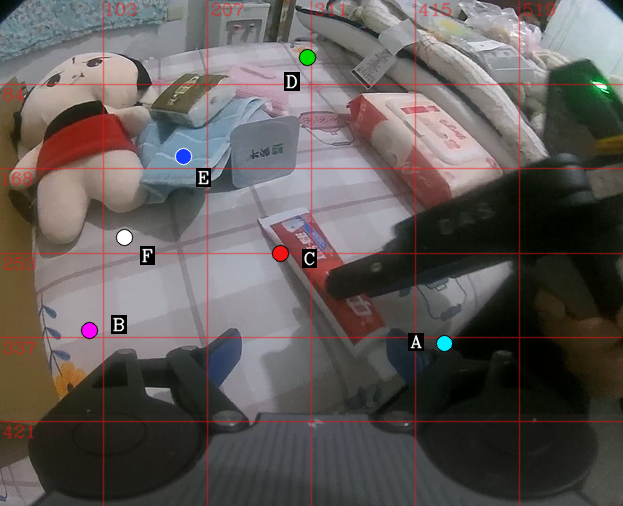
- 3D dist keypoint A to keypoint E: 253 millimetres
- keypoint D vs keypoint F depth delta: 213 millimetres
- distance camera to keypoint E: 202 millimetres
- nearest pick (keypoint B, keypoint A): keypoint B
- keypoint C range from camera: 223 millimetres
